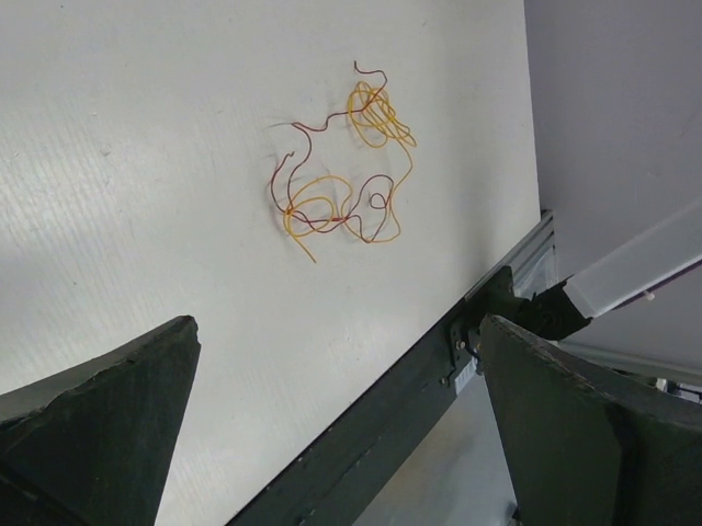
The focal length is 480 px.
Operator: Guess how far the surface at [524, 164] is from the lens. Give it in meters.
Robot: 0.760
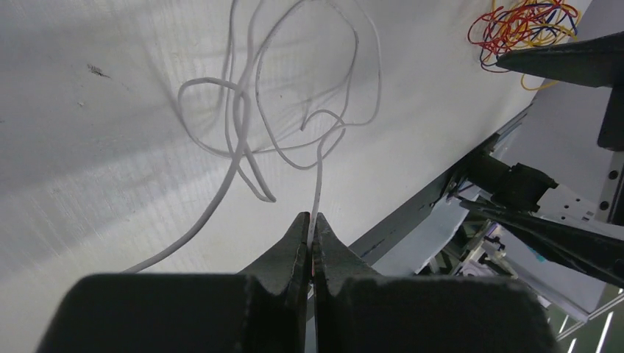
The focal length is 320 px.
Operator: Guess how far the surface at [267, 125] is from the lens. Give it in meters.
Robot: 0.187
